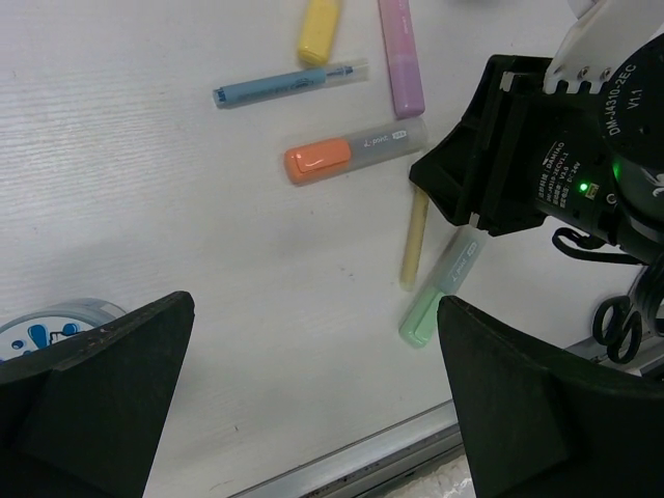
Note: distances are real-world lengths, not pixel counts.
distance between the point at <55, 33> and the point at <154, 171>: 9.5 centimeters
distance between the point at <480, 466> and the point at <291, 39>: 28.8 centimeters
distance between the point at <146, 164> and the point at <382, 158>: 16.6 centimeters
depth offset the point at <382, 158> relative to the point at <480, 466>: 20.2 centimeters
